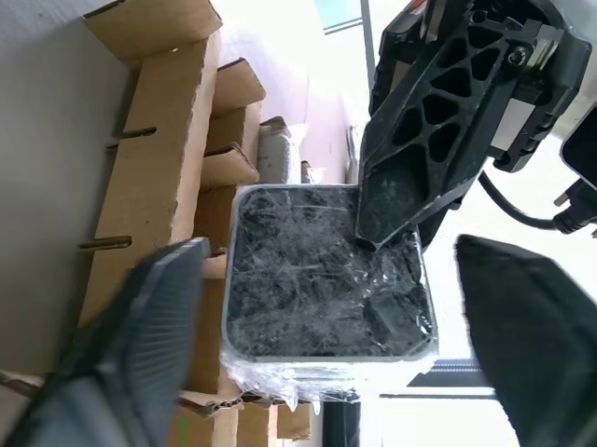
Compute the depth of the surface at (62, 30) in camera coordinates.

14.3 centimetres

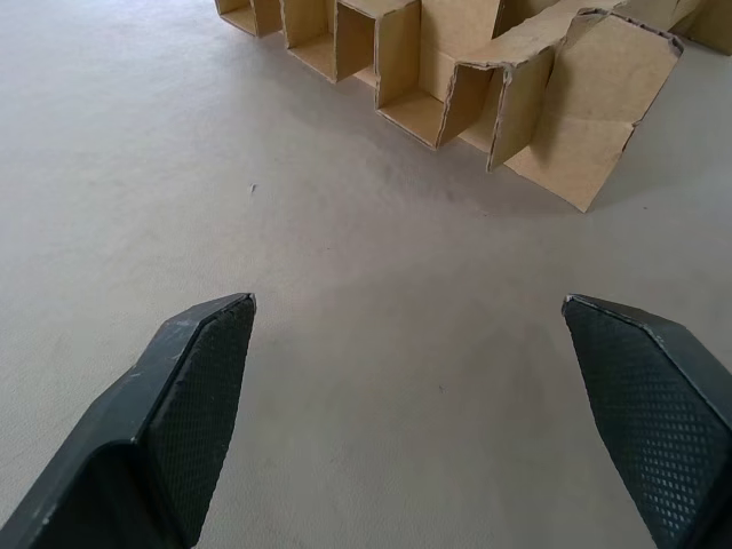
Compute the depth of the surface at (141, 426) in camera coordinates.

5.8 centimetres

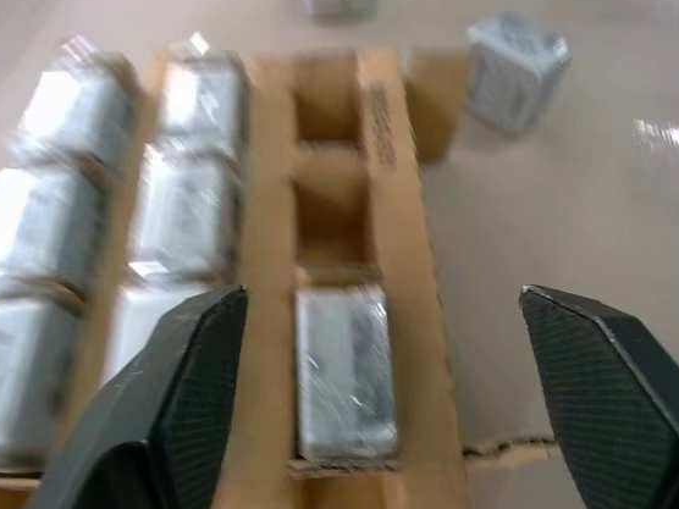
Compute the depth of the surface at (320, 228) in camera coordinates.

18.6 centimetres

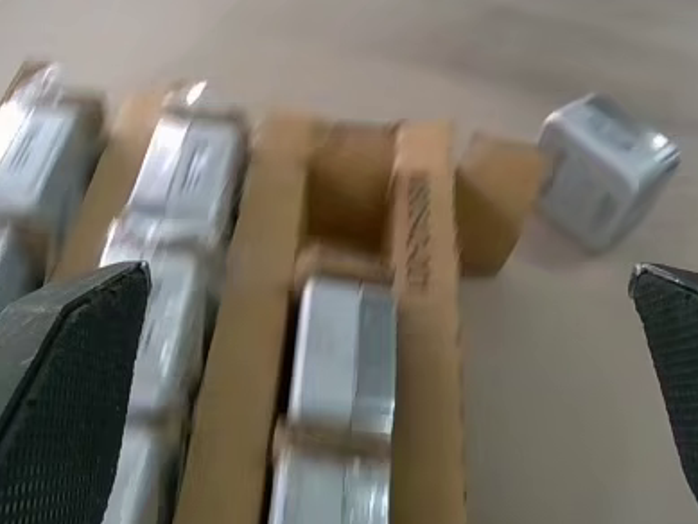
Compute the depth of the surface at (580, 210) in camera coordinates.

23.9 centimetres

